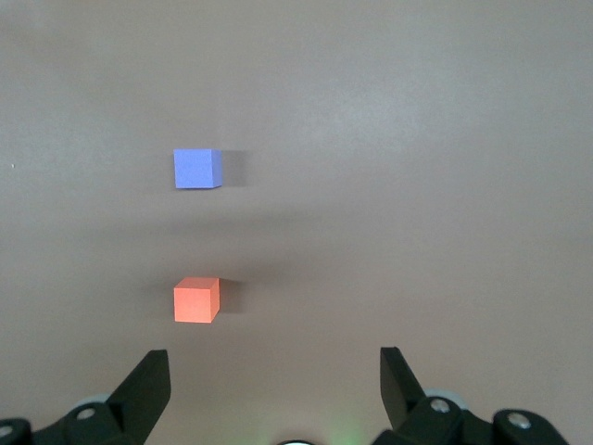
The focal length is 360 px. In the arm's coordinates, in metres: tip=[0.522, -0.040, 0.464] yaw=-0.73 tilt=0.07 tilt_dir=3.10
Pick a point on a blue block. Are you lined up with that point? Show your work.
Blue block: pixel (198, 166)
Spot straight below the gripper: (305, 214)
Error right in the picture ≈ -0.163 m
Error up in the picture ≈ 0.085 m
Picture right, in the arm's axes = (cos(yaw), sin(yaw)) = (cos(-0.73), sin(-0.73)) = (0.745, -0.667)
Picture up, in the arm's axes = (-sin(yaw), cos(yaw)) = (0.667, 0.745)
Move = error right · picture right + error up · picture up = -0.163 · (0.745, -0.667) + 0.085 · (0.667, 0.745) = (-0.065, 0.172) m
New position = tip + move = (0.522, -0.040) + (-0.065, 0.172) = (0.457, 0.132) m
Distance to move = √((-0.065)² + 0.172²) = 0.184 m
Lined up (within 0.02 m)? 0.184 ≥ 0.02, so no
